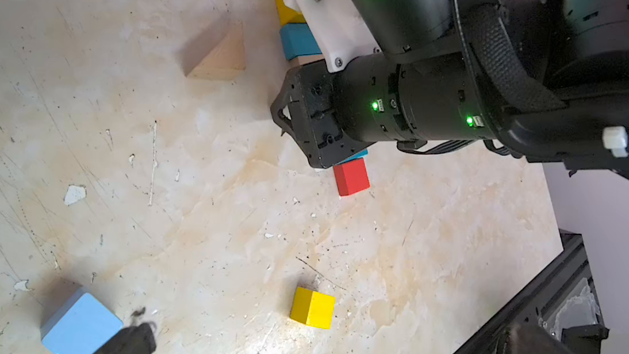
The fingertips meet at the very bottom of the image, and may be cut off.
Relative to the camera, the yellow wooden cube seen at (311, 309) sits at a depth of 32cm.
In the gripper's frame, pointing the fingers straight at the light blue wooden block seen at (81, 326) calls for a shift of 14cm left and 10cm down.
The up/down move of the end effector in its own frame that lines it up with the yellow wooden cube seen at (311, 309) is 18cm down.
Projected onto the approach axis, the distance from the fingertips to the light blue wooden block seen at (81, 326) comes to 9cm.
